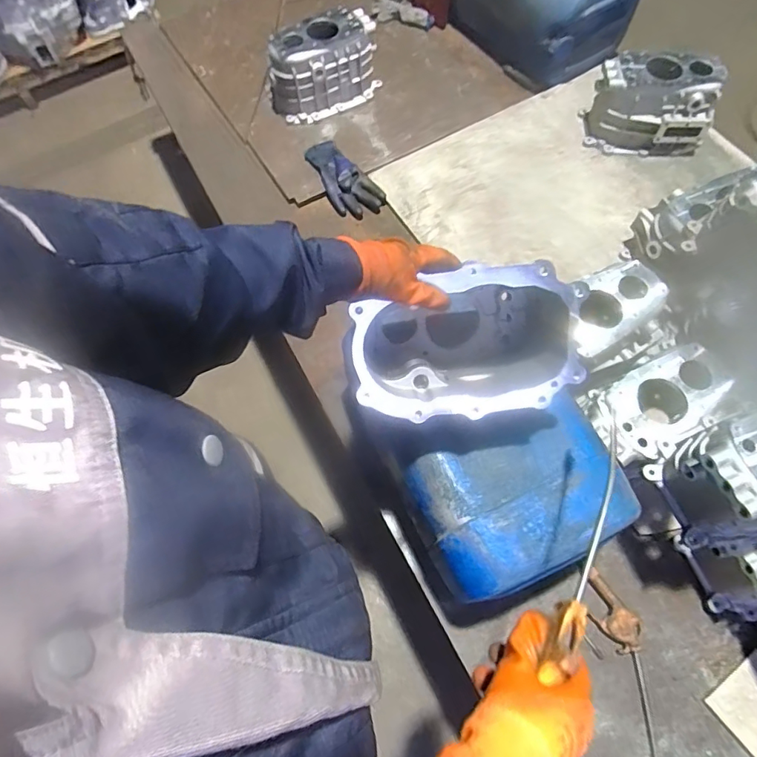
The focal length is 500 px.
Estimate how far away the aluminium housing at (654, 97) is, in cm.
115.0
